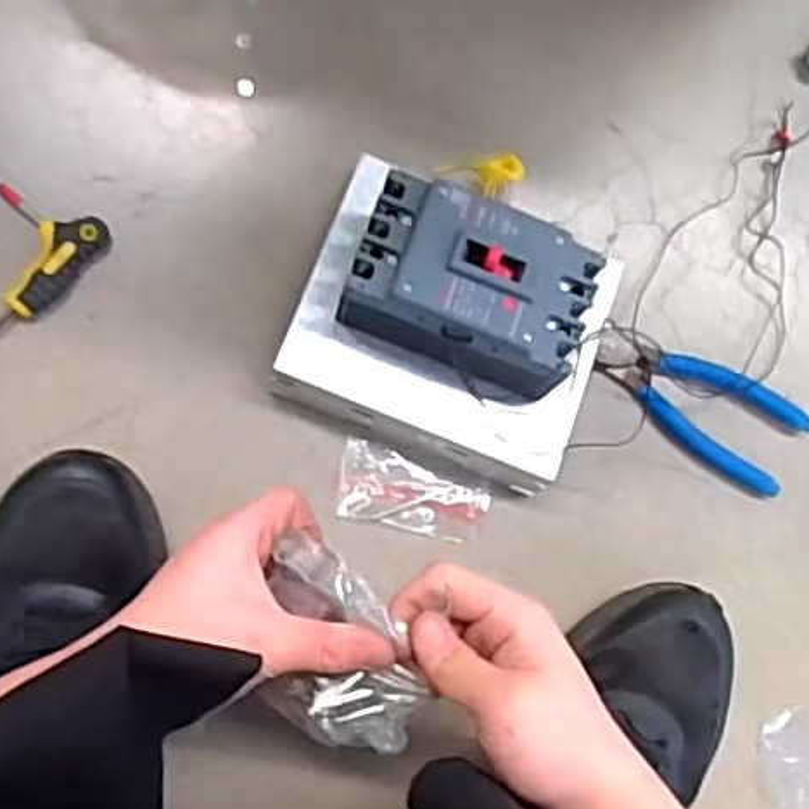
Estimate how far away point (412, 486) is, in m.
0.618
